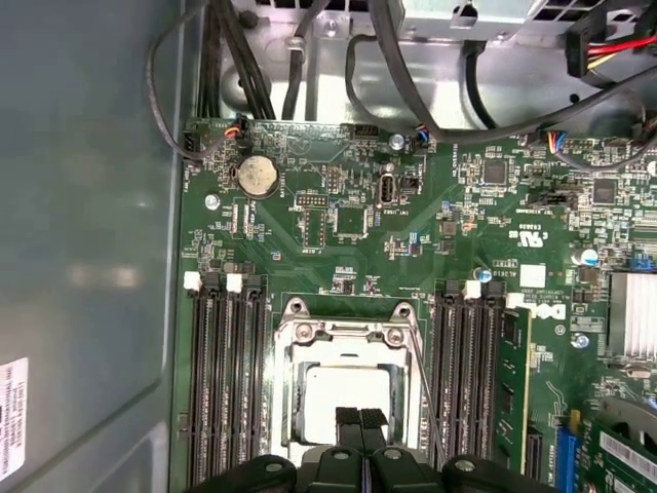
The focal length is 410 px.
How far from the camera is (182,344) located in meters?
0.210

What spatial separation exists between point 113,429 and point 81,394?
0.098 feet

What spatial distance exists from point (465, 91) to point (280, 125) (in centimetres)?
10.4

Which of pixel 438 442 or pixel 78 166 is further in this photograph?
pixel 438 442

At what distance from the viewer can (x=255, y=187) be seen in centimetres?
20.6

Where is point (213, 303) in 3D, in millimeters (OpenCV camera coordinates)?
(-58, 26, 206)

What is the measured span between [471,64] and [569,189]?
0.083 metres

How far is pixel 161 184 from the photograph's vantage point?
0.636 feet

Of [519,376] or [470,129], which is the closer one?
[519,376]

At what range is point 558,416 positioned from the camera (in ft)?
0.692

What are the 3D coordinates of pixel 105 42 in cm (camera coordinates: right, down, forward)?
(-7.8, -7.4, 14.2)

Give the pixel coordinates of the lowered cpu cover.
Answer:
[345, 331]

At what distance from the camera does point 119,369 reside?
16.1 centimetres

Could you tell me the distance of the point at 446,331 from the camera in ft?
0.676

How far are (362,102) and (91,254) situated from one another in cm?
15.7

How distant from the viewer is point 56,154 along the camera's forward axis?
0.119 metres

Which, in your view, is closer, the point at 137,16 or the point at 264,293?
the point at 137,16

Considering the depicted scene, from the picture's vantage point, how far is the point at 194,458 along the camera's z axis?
209 millimetres
